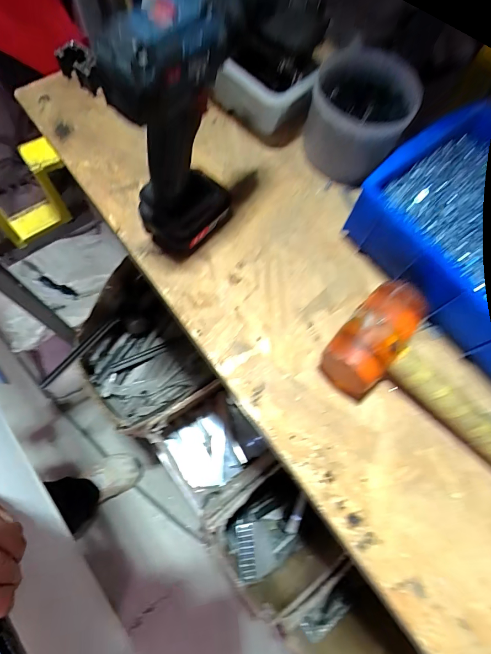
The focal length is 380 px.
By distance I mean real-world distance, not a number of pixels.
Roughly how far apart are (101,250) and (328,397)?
99.4 cm

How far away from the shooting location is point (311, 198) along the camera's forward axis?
46.1 cm

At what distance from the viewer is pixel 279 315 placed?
1.345 ft

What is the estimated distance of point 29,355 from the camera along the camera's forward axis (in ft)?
4.101

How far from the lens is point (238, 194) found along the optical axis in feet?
1.450

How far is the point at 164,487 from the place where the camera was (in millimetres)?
1170

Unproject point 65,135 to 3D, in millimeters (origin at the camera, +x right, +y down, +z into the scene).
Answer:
(-222, -237, 465)

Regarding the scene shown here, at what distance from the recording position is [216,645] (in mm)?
1057

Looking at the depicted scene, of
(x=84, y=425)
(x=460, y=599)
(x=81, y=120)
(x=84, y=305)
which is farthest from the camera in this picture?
(x=84, y=425)

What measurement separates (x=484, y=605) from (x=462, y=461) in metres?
0.119

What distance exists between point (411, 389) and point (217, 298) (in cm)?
21.7

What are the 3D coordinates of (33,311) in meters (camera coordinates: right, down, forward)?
(-0.401, -0.030, 0.711)

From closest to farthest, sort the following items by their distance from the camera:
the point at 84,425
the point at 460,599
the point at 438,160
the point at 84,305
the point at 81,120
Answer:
the point at 460,599 → the point at 438,160 → the point at 81,120 → the point at 84,305 → the point at 84,425

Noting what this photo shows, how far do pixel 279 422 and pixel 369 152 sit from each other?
0.319m

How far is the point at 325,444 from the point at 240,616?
994 millimetres

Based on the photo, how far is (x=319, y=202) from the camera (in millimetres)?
461

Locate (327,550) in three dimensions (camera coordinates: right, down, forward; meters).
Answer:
(0.190, 0.514, 0.863)

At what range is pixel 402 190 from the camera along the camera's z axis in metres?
0.387

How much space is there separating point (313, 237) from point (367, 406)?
201mm

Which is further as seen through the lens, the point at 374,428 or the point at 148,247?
the point at 148,247

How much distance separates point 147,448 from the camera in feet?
3.909

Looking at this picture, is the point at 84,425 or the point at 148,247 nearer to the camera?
the point at 148,247

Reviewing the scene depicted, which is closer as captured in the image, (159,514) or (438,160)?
(438,160)
